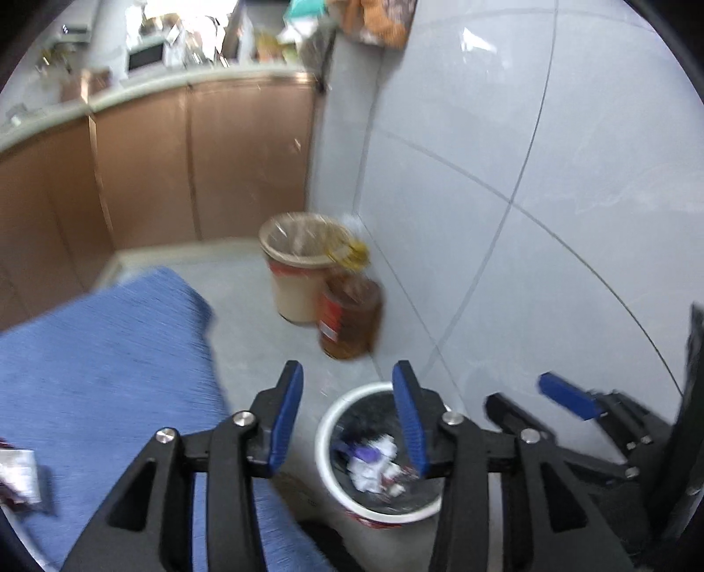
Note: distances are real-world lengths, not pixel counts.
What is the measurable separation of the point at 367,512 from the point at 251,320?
0.709 metres

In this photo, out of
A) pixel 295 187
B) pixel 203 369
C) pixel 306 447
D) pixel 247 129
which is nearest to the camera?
pixel 203 369

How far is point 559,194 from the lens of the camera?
21.0 cm

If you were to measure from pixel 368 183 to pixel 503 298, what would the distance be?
57.0 cm

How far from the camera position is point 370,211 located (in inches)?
29.98

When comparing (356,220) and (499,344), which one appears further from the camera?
(356,220)

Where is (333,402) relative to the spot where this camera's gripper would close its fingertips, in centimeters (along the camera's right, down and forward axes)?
(-3.8, 25.3, 55.9)

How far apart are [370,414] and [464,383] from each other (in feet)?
0.619

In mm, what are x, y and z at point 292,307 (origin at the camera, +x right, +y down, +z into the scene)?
(-171, 35, 818)

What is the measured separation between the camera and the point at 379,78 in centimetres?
57.7

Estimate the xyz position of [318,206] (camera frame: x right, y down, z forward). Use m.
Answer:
(-0.097, -0.296, 0.860)

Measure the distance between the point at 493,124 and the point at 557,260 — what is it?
0.679 ft

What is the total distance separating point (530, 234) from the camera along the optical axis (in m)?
0.261

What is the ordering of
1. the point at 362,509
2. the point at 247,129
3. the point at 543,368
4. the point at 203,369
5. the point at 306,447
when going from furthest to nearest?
the point at 247,129 → the point at 306,447 → the point at 362,509 → the point at 543,368 → the point at 203,369

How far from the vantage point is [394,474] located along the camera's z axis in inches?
18.75

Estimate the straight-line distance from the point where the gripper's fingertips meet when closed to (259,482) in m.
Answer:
0.129

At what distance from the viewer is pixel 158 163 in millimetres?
722

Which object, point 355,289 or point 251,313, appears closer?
point 355,289

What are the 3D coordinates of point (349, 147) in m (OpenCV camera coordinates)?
(0.005, -0.451, 0.735)

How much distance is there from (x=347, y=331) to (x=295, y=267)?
0.215 m

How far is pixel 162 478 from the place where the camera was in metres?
0.044

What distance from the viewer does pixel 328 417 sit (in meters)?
0.392

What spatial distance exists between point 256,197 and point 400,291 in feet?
2.233

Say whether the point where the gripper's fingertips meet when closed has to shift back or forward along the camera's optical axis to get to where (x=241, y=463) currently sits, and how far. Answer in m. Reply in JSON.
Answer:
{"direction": "back", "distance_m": 0.075}

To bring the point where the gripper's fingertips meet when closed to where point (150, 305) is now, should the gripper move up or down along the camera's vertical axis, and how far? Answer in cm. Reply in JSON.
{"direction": "up", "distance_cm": 2.4}

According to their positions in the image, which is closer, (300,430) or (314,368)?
(300,430)

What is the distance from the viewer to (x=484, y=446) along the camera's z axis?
60mm
